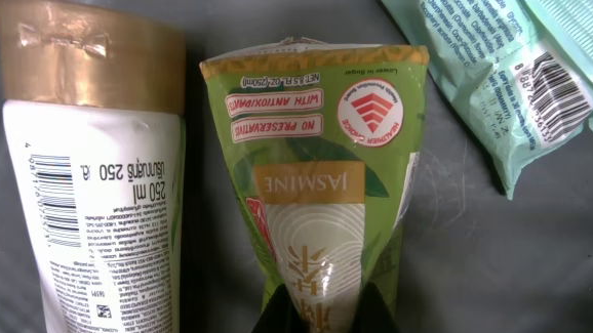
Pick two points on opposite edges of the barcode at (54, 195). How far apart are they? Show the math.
True size ≈ 2.5 cm
Edge pixels: (49, 156), (61, 245)
Size in pixels = sqrt((61 - 49)^2 + (245 - 156)^2) = 90 px
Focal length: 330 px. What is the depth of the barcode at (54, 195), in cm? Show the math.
Depth = focal length * true size / size in pixels = 330 * 2.5 / 90 = 9.2 cm
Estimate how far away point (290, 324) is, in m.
0.08
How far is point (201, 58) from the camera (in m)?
0.12
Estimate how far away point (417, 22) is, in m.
0.10
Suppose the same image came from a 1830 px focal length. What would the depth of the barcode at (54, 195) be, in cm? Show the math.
Depth = focal length * true size / size in pixels = 1830 * 2.5 / 90 = 50.8 cm
